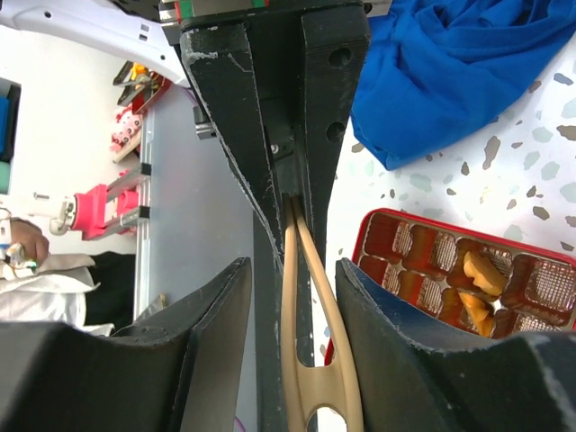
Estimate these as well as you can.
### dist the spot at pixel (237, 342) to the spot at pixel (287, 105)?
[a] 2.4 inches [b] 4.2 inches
[b]

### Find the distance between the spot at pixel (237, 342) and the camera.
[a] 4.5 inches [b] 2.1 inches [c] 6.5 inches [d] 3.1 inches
[a]

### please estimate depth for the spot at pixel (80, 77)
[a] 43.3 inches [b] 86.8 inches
[b]

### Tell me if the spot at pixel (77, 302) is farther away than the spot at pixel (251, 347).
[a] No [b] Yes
[b]

